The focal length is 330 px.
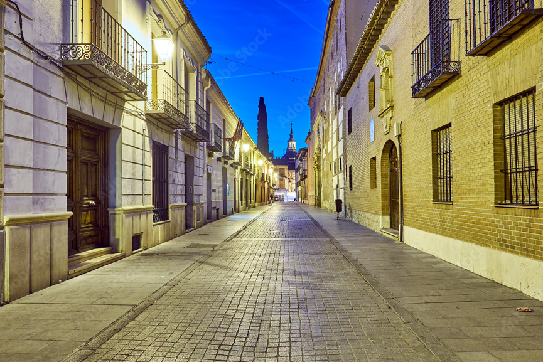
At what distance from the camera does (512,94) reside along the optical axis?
5.02 metres

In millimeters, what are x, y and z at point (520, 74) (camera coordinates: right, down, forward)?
(3621, -1536, 4844)

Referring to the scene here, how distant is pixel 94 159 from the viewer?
725cm

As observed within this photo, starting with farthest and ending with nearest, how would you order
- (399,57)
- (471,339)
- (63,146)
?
(399,57) → (63,146) → (471,339)

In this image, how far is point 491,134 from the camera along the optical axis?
5570 millimetres

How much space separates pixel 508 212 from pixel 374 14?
8834 mm

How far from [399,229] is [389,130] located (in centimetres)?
331

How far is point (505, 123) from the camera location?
18.0 ft

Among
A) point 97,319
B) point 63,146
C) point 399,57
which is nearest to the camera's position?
point 97,319

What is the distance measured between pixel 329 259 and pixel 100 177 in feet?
18.0

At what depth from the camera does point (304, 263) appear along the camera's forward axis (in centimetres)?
687

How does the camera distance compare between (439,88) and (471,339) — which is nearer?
(471,339)

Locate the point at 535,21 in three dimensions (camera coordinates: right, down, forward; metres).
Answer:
(3.58, -2.17, 4.55)

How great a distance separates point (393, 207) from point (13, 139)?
1046cm

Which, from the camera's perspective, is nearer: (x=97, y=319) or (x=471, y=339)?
(x=471, y=339)

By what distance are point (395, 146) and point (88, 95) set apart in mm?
8852

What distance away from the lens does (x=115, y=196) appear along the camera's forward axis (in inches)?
296

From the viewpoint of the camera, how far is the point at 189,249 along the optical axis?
870 centimetres

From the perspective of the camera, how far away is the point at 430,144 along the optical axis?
795 centimetres

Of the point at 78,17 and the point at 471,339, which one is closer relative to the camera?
the point at 471,339

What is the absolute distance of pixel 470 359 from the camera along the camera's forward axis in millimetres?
2800

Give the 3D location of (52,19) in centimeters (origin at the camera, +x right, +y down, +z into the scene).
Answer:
(-358, -264, 546)

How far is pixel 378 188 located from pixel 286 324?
9.49 metres
